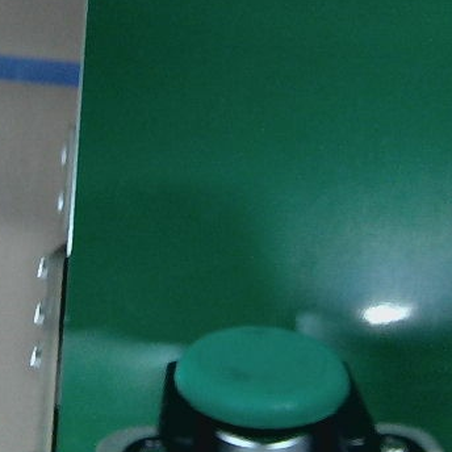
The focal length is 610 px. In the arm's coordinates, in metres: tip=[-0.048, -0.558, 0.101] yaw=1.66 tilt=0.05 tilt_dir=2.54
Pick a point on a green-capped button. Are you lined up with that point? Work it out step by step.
Green-capped button: at (263, 373)
Going straight down, the gripper lands at: (262, 392)
Error right in the image ≈ -0.001 m
Error up in the image ≈ 0.011 m
Image right, in the arm's axes = (cos(yaw), sin(yaw)) = (cos(1.66), sin(1.66)) = (-0.089, 0.996)
Image up, in the arm's axes = (-sin(yaw), cos(yaw)) = (-0.996, -0.089)
Move = error right × image right + error up × image up = -0.001 × (-0.089, 0.996) + 0.011 × (-0.996, -0.089) = (-0.011, -0.002) m
Target = tip + move = (-0.048, -0.558) + (-0.011, -0.002) = (-0.059, -0.560) m
Length of the move = √((-0.011)² + (-0.002)²) = 0.011 m
Lined up (within 0.02 m)? 0.011 < 0.02, so yes
